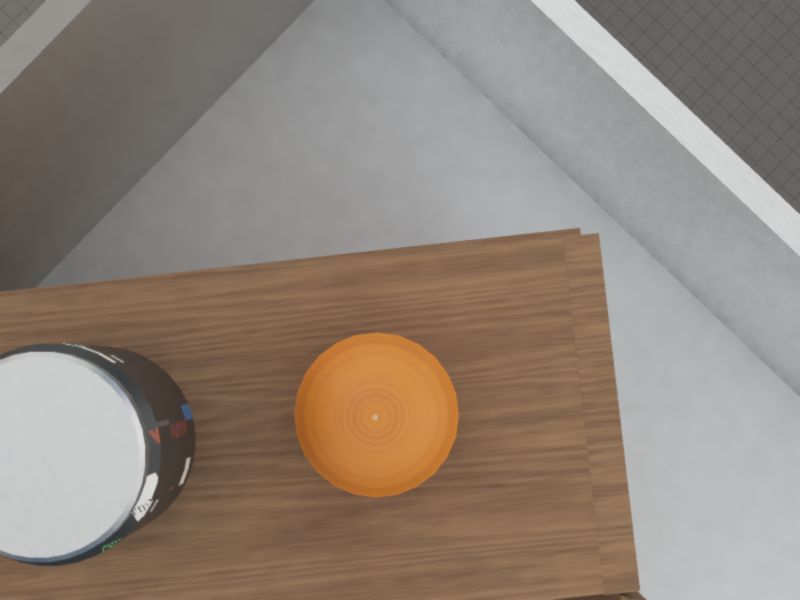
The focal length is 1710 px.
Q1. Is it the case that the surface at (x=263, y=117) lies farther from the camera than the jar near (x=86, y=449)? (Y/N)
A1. Y

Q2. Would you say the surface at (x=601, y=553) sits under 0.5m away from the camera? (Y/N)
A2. N

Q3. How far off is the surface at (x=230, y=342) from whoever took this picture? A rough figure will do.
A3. ~0.82m

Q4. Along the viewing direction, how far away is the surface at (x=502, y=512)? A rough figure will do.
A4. ~0.81m

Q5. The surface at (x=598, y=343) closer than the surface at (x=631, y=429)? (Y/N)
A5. Y

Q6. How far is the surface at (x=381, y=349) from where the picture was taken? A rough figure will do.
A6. ~0.76m

